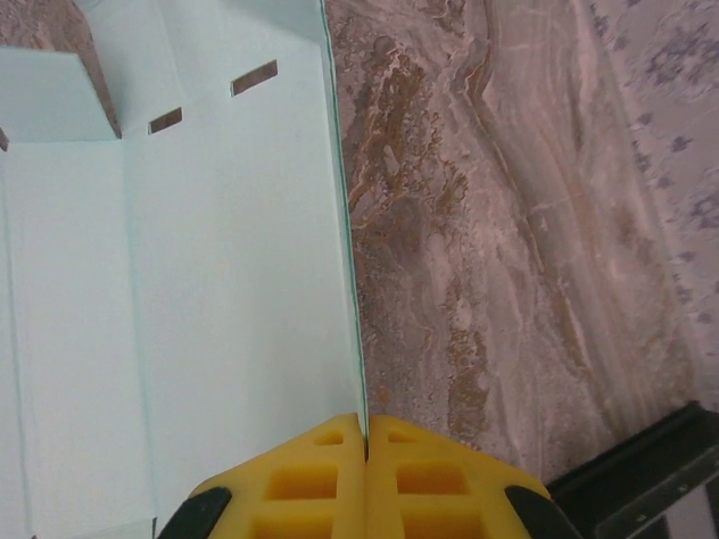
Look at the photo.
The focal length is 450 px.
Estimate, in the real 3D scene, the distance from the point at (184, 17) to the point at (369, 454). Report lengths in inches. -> About 6.4 inches.
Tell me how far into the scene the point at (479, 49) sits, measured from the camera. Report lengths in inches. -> About 10.9 inches.
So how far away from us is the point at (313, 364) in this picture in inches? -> About 5.2 inches.
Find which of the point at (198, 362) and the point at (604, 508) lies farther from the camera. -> The point at (604, 508).
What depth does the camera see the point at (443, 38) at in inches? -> About 10.4 inches.
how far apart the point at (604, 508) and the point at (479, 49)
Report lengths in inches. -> About 10.8 inches.
